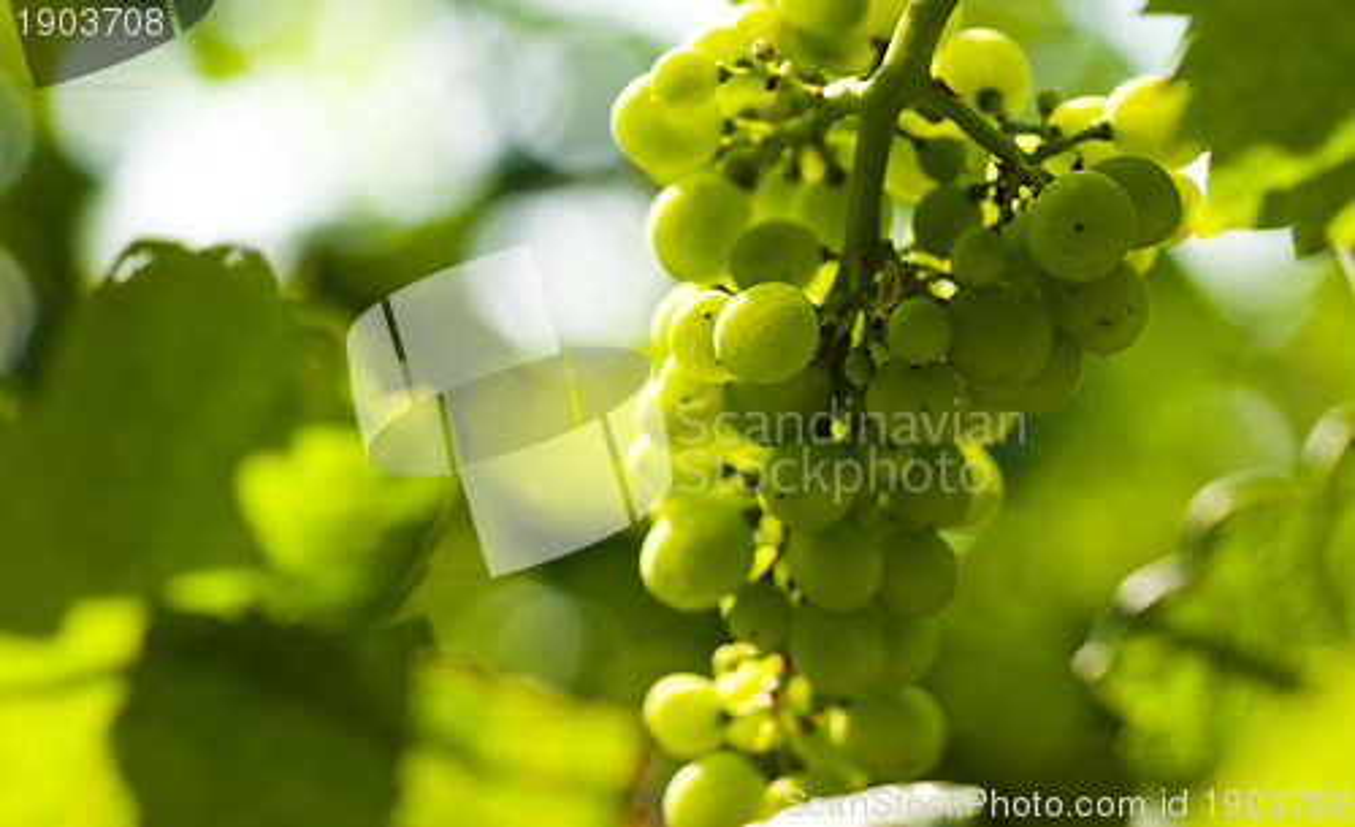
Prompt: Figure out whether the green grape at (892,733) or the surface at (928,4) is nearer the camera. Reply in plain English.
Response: Looking at the surface at (928,4) and the green grape at (892,733), what sits nearer the lens is the surface at (928,4).

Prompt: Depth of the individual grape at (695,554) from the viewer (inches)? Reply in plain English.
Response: The estimated depth of the individual grape at (695,554) from the camera is 10.2 inches.

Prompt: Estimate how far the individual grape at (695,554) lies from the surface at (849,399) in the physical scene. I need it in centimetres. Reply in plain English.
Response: The vector from the surface at (849,399) to the individual grape at (695,554) has a length of 2.8 centimetres.

